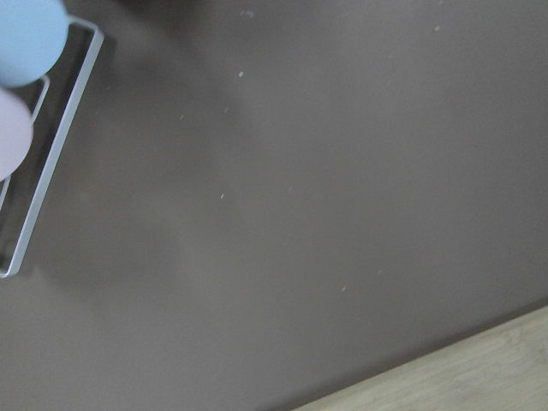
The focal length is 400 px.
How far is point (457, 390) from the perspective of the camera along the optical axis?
1.077 feet

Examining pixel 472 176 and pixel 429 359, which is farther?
pixel 472 176

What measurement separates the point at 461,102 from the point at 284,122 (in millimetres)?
158

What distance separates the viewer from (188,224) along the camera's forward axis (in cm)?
33.5

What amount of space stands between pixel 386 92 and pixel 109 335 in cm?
31.4

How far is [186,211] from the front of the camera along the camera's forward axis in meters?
0.335

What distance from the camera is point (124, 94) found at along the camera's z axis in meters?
0.333

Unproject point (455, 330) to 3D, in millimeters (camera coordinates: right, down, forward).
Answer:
(157, 106, 343)

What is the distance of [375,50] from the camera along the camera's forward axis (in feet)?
1.138

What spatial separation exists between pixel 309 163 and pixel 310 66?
0.084 meters

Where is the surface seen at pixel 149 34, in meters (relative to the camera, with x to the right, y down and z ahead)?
(-0.105, -0.146, 0.335)

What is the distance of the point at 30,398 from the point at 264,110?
308mm

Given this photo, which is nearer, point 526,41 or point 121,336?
point 121,336

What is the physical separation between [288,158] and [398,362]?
198 millimetres

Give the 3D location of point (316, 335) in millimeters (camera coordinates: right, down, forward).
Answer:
(36, 109, 339)

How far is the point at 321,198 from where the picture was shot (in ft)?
1.124

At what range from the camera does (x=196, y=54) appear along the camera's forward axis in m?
0.337

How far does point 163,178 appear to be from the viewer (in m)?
0.334

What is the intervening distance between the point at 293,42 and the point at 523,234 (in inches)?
10.39

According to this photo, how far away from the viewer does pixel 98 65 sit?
332 millimetres
